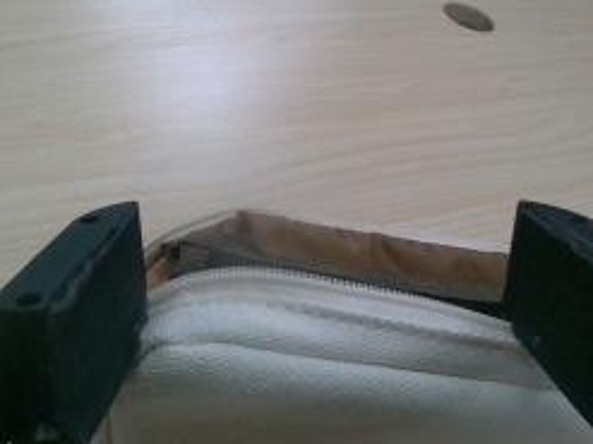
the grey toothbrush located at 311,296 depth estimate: no grey toothbrush visible
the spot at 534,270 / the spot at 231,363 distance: 5.4 centimetres
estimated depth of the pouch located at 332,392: 9.0 centimetres
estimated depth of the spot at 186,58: 32.0 centimetres
